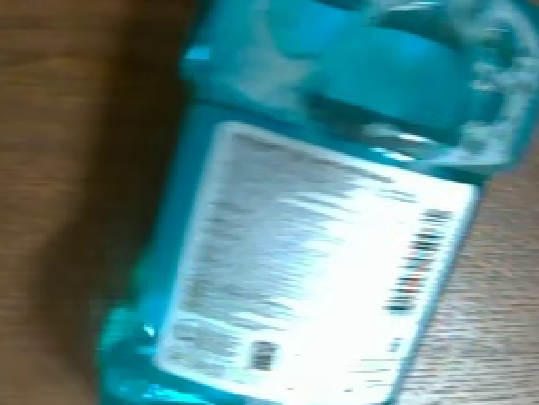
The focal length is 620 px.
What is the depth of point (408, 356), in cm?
14.7
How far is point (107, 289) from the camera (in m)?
0.161
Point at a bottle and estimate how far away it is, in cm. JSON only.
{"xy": [369, 65], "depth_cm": 11.7}
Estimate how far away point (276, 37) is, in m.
0.113
